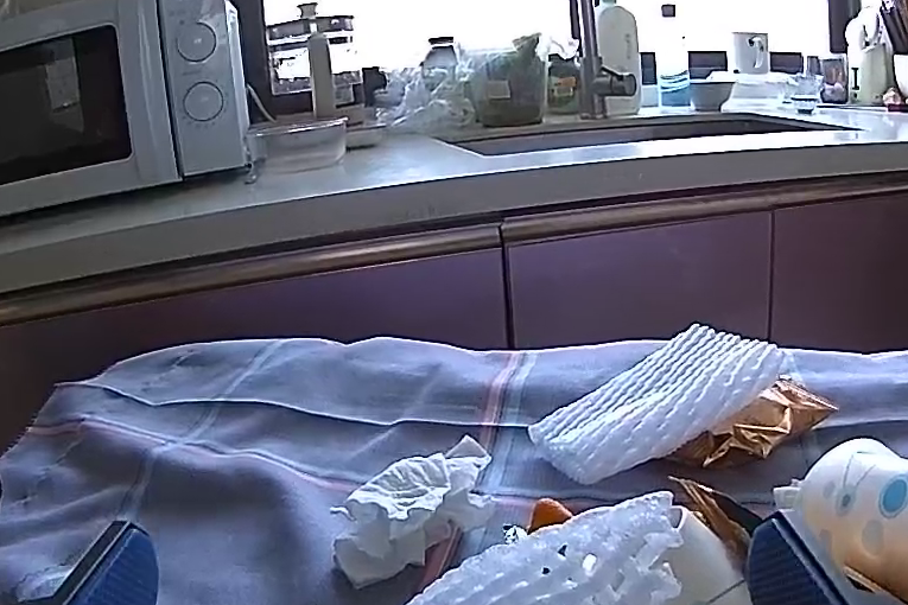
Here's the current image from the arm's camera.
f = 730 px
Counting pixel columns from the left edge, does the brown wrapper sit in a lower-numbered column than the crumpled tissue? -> No
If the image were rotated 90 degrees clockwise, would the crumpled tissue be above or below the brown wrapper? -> Above
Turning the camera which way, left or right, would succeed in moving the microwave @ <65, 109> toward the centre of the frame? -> Left
